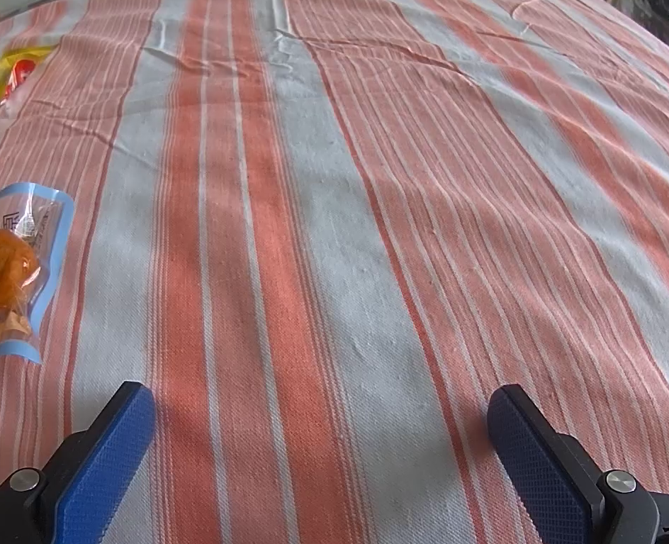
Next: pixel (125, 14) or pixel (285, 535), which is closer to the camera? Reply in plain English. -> Depth-wise, of pixel (125, 14) and pixel (285, 535), the nearer is pixel (285, 535).
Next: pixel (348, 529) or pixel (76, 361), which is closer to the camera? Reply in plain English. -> Depth-wise, of pixel (348, 529) and pixel (76, 361), the nearer is pixel (348, 529).
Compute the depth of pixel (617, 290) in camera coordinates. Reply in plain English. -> The z-distance from the camera to pixel (617, 290) is 0.137 meters.
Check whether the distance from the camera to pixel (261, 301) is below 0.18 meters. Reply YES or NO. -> YES
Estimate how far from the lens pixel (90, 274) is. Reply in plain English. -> The camera depth at pixel (90, 274) is 0.138 meters.
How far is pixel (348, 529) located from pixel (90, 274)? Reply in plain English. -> Straight-line distance, pixel (348, 529) to pixel (90, 274): 0.117 meters.
